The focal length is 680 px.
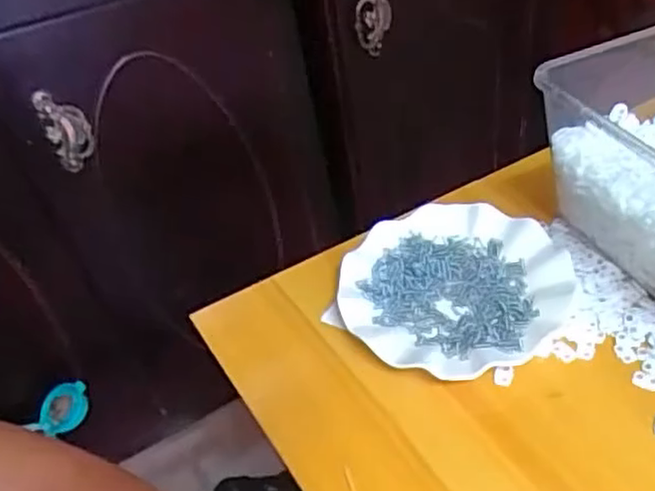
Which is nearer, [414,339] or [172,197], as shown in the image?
[414,339]

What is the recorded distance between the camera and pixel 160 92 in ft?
2.62

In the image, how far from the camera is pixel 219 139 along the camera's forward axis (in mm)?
862

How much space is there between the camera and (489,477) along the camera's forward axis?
42.3 cm

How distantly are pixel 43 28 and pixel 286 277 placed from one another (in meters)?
0.33

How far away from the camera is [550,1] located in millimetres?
1240

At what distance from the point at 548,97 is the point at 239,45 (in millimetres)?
427

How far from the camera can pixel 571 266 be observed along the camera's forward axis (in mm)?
518

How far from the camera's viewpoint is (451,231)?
22.99 inches

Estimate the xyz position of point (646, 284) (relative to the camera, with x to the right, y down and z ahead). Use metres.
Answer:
(0.251, 0.030, 0.499)

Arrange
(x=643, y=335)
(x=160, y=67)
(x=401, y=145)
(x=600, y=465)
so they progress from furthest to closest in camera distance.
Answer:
(x=401, y=145), (x=160, y=67), (x=643, y=335), (x=600, y=465)

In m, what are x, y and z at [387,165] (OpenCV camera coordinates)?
(0.108, -0.136, 1.172)

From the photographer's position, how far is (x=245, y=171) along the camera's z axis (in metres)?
0.90

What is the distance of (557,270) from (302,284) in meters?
0.21

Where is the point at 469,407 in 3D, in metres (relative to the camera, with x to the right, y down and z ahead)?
(0.102, 0.116, 0.470)

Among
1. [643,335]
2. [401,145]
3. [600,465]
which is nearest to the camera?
[600,465]

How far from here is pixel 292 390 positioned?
507 millimetres

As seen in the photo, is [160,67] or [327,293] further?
[160,67]

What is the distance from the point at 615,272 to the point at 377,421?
0.759 feet

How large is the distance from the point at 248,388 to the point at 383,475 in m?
0.13

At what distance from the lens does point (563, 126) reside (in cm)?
53.9

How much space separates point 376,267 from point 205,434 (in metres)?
0.66

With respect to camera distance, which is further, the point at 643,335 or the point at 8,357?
the point at 8,357
